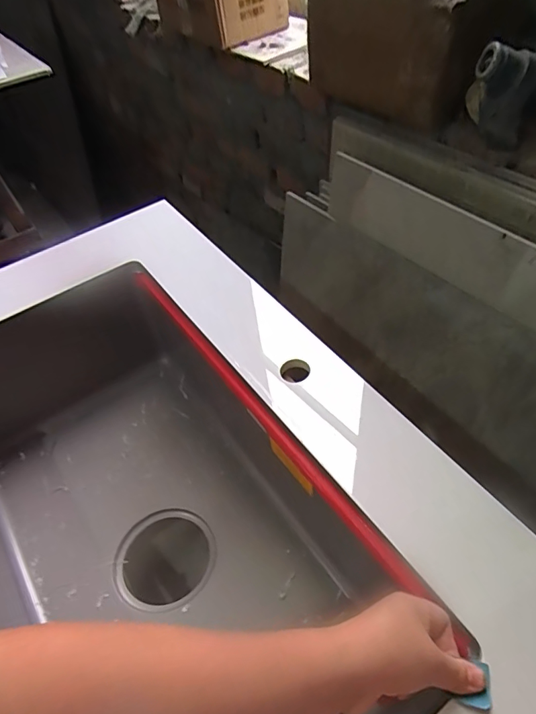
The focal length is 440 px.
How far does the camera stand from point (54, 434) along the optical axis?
0.764m

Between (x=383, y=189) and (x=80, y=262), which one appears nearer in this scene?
(x=383, y=189)

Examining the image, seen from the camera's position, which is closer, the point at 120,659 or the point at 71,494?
the point at 120,659

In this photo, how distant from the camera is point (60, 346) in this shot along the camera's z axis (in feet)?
2.363

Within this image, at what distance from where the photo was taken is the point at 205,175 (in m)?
1.574

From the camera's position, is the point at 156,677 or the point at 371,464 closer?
the point at 156,677

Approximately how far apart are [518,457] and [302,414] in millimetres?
1585

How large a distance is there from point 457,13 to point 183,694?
2.614ft

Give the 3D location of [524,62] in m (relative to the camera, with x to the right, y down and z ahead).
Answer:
(0.338, -0.381, 0.592)

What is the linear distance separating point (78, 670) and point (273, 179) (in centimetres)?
110.5

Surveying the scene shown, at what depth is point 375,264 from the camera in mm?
792

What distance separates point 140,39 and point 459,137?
996 millimetres

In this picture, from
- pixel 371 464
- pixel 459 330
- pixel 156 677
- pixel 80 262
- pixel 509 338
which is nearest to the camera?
pixel 156 677

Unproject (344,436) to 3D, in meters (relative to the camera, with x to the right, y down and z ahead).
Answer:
(0.389, 0.403, 2.144)

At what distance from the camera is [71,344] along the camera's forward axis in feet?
2.388

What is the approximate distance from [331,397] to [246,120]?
133.7 centimetres

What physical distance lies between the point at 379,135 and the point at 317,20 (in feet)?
0.734

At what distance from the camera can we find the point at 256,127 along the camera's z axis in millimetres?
1105

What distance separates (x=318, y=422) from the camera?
2213mm

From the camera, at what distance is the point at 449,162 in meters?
0.701

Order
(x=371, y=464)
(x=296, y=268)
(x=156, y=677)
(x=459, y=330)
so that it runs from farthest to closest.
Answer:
(x=371, y=464), (x=296, y=268), (x=459, y=330), (x=156, y=677)

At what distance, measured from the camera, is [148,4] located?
1259mm

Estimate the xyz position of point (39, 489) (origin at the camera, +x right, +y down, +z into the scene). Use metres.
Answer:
(-0.353, 0.210, 0.699)
